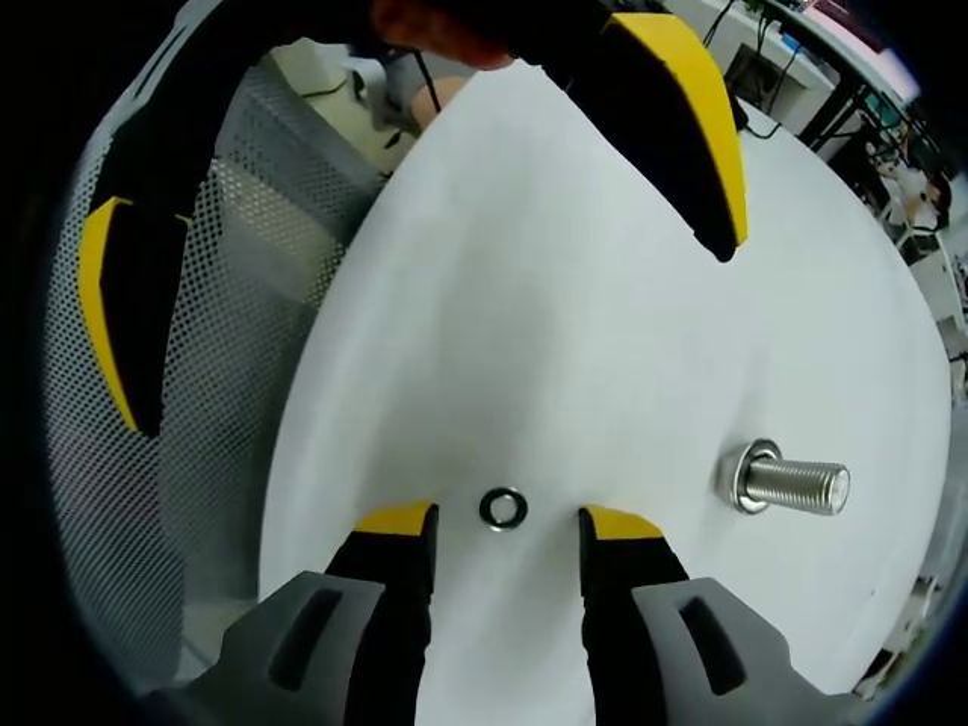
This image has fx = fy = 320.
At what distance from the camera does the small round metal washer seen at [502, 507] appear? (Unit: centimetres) Roughly 12.4 centimetres from the viewpoint.
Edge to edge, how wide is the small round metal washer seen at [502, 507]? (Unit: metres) About 0.020 metres, judging by the image.
